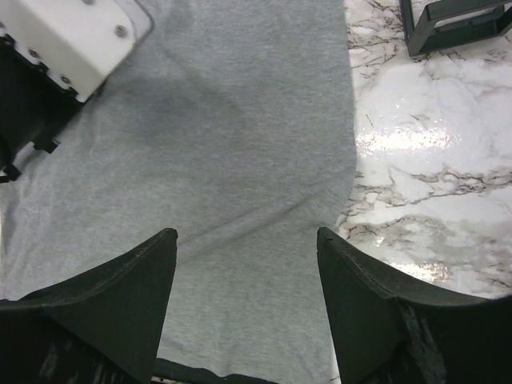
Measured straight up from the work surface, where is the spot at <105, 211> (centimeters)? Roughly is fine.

Its height is 0 cm.

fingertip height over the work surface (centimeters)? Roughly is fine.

The tips are 16 cm up.

